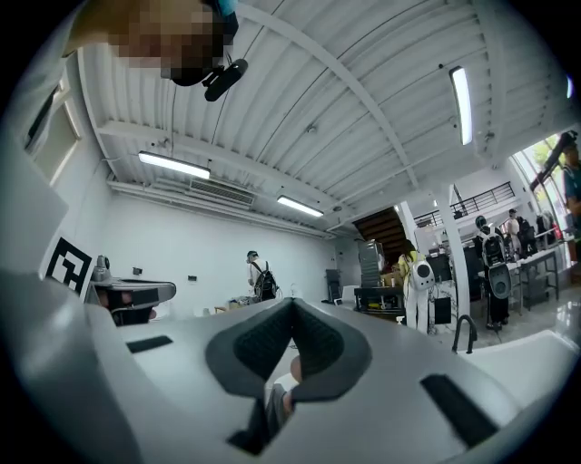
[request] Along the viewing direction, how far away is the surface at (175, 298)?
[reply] 2.08 metres
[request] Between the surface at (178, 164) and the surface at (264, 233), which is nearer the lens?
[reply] The surface at (178, 164)
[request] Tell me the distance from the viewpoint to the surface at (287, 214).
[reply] 3.93 metres
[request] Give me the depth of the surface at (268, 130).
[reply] 1.56 metres
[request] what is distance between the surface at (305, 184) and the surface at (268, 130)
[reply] 1.29 metres
